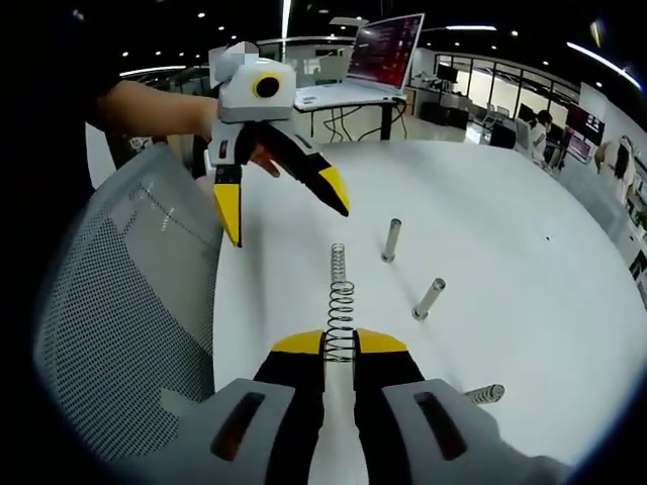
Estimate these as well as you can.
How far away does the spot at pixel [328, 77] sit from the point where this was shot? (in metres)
About 4.413 m.
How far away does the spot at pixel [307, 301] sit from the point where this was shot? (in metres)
About 0.218 m.
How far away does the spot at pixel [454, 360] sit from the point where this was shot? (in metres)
About 0.159 m.
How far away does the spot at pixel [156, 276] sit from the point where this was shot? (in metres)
About 0.172 m.
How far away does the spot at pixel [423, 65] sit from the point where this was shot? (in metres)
About 3.938 m.
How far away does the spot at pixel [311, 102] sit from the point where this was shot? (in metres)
About 0.384 m.
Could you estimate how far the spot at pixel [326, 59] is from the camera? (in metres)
Roughly 4.073 m from the viewpoint.
